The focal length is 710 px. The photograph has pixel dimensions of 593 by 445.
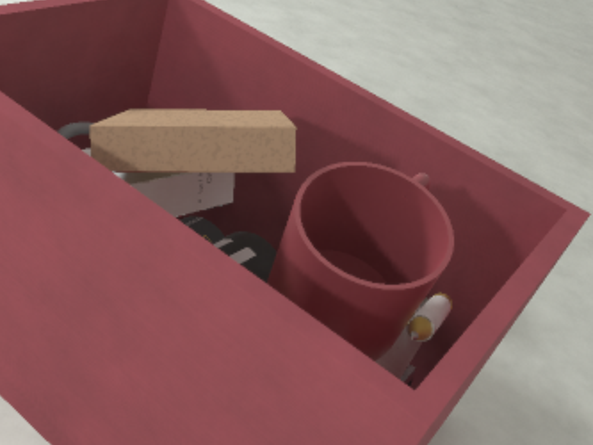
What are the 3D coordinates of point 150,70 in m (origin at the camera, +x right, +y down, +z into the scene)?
(-0.130, -0.136, 0.628)

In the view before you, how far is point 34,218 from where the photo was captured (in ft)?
1.260

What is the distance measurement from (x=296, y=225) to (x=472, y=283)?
206 mm

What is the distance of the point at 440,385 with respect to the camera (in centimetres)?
30.6

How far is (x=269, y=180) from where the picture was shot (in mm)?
604

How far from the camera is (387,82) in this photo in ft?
3.884

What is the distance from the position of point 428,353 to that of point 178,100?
0.303 meters

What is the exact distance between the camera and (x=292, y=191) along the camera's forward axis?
1.949 ft

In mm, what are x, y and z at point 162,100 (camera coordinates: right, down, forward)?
(-121, -111, 639)

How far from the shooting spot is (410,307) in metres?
0.390

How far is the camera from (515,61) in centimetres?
148.1

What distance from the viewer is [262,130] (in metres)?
0.397

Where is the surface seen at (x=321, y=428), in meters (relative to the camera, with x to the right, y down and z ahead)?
(0.011, 0.092, 0.316)

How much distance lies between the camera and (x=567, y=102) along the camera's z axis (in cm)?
136.9
